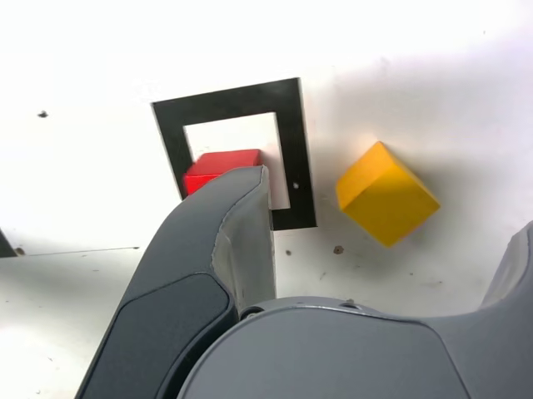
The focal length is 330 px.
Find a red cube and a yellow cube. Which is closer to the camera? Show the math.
Red cube: pixel (213, 164), depth ≈ 20.3 cm
Yellow cube: pixel (380, 194), depth ≈ 18.1 cm
Compare the depths: 18.1 < 20.3
Answer: yellow cube
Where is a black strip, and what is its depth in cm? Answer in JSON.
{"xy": [278, 97], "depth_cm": 20.3}
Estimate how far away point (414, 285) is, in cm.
25.7
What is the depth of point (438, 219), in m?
0.229
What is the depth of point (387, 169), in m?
0.175
